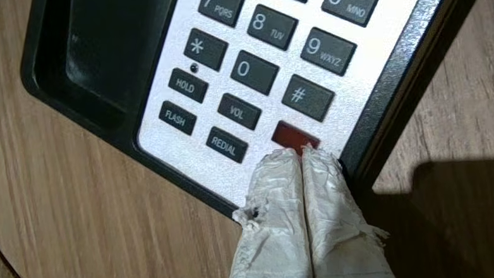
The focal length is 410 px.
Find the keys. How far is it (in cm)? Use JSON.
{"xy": [265, 35], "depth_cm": 13.3}
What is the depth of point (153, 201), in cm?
19.8
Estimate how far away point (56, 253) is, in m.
0.224
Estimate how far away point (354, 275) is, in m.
0.084
